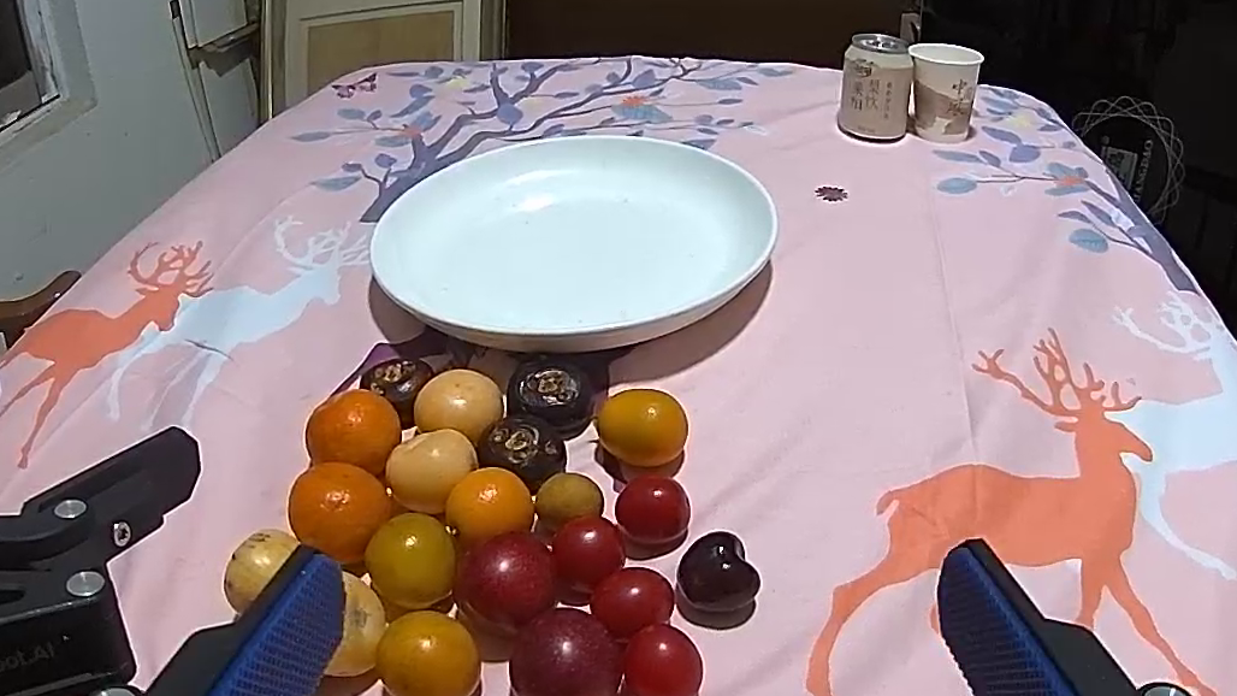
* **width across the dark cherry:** 2.8 cm
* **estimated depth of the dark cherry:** 26.9 cm
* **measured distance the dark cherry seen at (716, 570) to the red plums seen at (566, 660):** 7.0 cm
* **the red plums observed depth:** 22.8 cm
